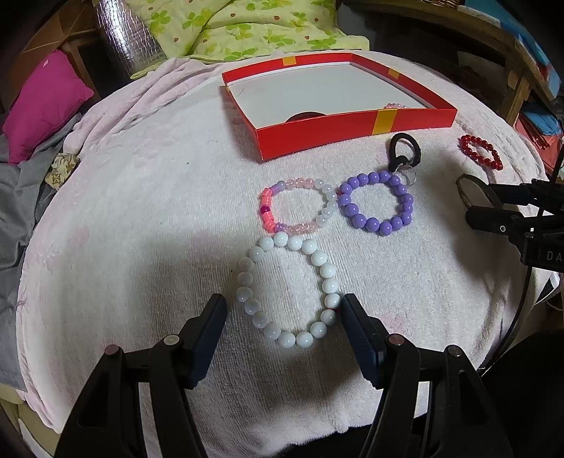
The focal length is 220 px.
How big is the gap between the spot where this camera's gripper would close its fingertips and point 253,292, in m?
0.018

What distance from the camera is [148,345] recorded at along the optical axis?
4.61 inches

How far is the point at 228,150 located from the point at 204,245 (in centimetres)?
10.9

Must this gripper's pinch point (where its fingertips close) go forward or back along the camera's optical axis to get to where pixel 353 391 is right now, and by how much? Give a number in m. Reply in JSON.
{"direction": "back", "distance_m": 0.033}

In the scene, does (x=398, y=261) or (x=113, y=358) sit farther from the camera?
(x=398, y=261)

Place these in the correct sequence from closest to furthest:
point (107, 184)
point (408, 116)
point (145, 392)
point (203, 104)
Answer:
point (145, 392) < point (408, 116) < point (107, 184) < point (203, 104)

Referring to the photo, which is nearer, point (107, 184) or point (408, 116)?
point (408, 116)

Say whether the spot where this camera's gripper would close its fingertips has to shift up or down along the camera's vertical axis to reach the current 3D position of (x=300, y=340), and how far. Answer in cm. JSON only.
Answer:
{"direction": "down", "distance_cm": 2.1}

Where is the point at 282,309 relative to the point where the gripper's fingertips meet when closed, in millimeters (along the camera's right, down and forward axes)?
(0, 5, -8)

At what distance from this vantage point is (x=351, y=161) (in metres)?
0.169

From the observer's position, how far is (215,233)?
15.1cm

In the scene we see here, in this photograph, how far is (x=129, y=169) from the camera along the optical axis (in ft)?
0.718

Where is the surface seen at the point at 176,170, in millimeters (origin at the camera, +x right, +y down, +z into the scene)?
(-110, -74, 198)

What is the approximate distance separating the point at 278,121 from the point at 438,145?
179 millimetres

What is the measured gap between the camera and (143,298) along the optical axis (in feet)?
0.436

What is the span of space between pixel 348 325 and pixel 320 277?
0.035 meters

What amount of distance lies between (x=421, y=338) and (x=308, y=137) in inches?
6.87

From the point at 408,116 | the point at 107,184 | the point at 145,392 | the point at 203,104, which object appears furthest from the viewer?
the point at 203,104

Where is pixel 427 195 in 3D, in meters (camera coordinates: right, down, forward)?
(0.119, -0.038, 0.145)

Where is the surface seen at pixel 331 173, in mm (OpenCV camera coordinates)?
(40, -55, 164)

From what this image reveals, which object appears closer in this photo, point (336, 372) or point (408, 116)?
point (336, 372)

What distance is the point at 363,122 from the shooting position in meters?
0.167

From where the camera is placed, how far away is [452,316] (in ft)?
0.341

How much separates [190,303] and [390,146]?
0.210 metres

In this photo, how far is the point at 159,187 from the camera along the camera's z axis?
188 mm

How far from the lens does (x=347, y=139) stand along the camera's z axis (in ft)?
0.600

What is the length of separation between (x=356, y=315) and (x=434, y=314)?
0.210 feet
